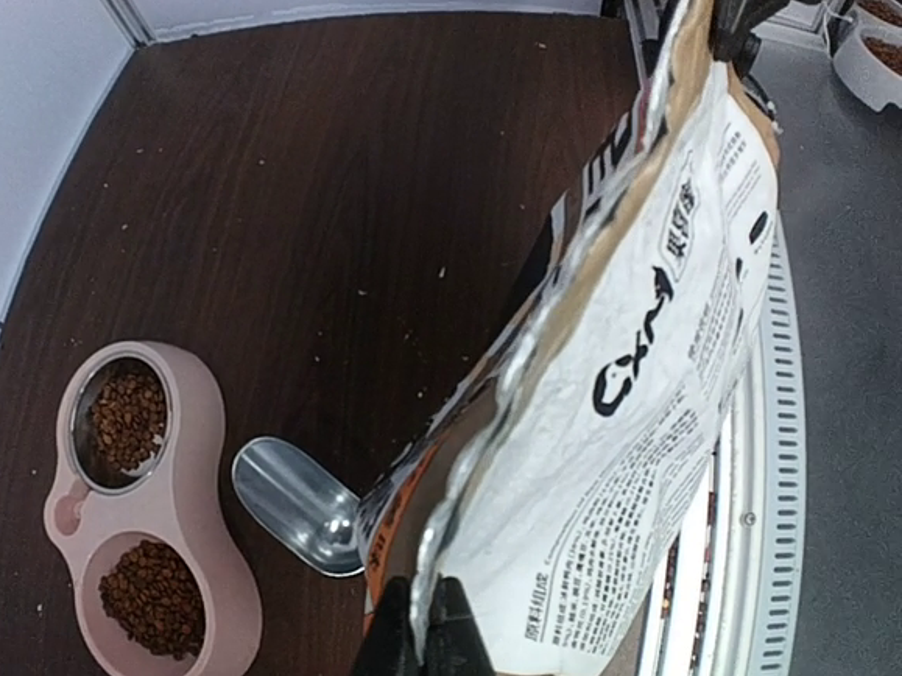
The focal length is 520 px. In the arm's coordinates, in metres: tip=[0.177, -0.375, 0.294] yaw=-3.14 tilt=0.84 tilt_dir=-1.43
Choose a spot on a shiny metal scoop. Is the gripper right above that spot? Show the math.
Shiny metal scoop: pixel (287, 492)
Where the gripper would land: (481, 559)
Gap right in the image ≈ -0.127 m
Gap up in the image ≈ 0.043 m
Image right, in the arm's axes = (cos(yaw), sin(yaw)) = (cos(-3.14), sin(-3.14)) = (-1.000, -0.002)
Image up, in the arm's axes = (-sin(yaw), cos(yaw)) = (0.002, -1.000)
Move = gap right · image right + gap up · image up = -0.127 · (-1.000, -0.002) + 0.043 · (0.002, -1.000) = (0.127, -0.043) m
Target = tip + move = (0.177, -0.375) + (0.127, -0.043) = (0.304, -0.418) m
Distance to move = √(0.127² + (-0.043)²) = 0.134 m
Lined up (within 0.02 m)? 0.134 ≥ 0.02, so no
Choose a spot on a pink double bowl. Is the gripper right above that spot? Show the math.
Pink double bowl: pixel (100, 510)
Where the gripper would land: (481, 559)
Gap right in the image ≈ -0.291 m
Gap up in the image ≈ 0.016 m
Image right, in the arm's axes = (cos(yaw), sin(yaw)) = (cos(-3.14), sin(-3.14)) = (-1.000, -0.002)
Image up, in the arm's axes = (-sin(yaw), cos(yaw)) = (0.002, -1.000)
Move = gap right · image right + gap up · image up = -0.291 · (-1.000, -0.002) + 0.016 · (0.002, -1.000) = (0.291, -0.015) m
Target = tip + move = (0.177, -0.375) + (0.291, -0.015) = (0.468, -0.390) m
Distance to move = √(0.291² + (-0.015)²) = 0.291 m
Lined up (within 0.02 m)? 0.291 ≥ 0.02, so no
